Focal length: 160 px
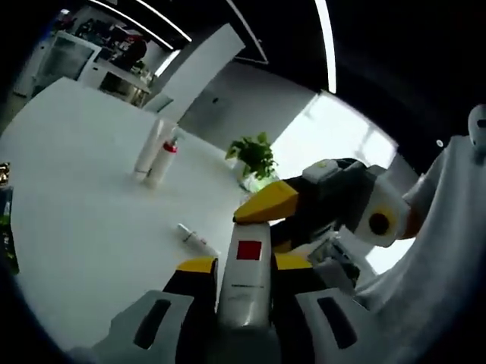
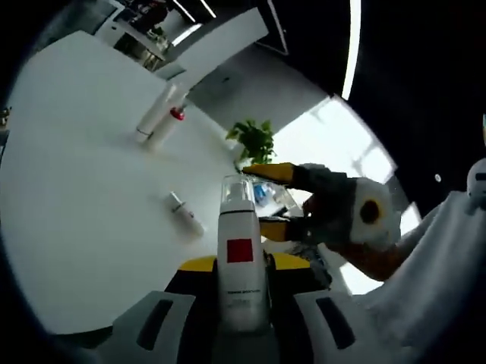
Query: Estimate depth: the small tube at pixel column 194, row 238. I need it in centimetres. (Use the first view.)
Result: Close to 32.8 cm.
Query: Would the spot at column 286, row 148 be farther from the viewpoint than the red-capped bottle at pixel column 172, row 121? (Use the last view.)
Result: Yep
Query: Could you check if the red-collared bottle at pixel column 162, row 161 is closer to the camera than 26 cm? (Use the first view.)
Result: Nope
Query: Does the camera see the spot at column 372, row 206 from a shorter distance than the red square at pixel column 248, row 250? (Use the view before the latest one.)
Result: Nope
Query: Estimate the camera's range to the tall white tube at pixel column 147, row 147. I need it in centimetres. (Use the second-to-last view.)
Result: It's about 33.0 cm away.
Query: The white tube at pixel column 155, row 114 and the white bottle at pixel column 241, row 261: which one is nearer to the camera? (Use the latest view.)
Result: The closer one is the white bottle.
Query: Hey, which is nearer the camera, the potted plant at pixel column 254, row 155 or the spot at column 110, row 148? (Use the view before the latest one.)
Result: I'd say the spot at column 110, row 148.
